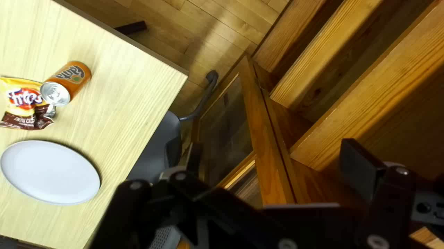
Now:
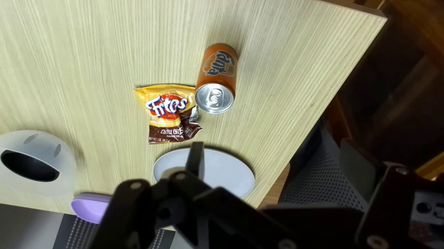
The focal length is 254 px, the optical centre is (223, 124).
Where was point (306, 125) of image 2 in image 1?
[142, 139]
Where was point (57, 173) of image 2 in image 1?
out of view
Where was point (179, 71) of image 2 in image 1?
[43, 73]
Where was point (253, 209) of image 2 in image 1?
on the gripper
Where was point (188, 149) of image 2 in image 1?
[41, 142]
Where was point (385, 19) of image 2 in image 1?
[186, 76]
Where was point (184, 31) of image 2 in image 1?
[51, 45]
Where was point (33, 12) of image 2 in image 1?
out of view
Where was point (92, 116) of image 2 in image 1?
out of view
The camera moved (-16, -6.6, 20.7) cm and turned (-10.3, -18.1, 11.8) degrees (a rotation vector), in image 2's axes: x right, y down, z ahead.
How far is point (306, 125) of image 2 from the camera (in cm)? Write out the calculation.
Match in image 1: (142, 139)
Lens distortion: small
Corrected for the turn = (142, 139) rotated by (10.3, 18.1, -11.8) degrees = (224, 101)
Parallax in x = 224 - 306 = -82 px
Pixels from centre = 224 - 223 = 1 px
Depth = (focal length · move right - pixels from centre · move ahead) / parallax = (254 · (-16) - 1 · 20.7) / (-82) = (-4064 - 20.7) / (-82) = -4084.7 / (-82) = 49.8 cm
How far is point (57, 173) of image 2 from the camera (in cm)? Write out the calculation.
Match in image 1: out of view, so can't triangulate
Depth ≈ 62.3 cm
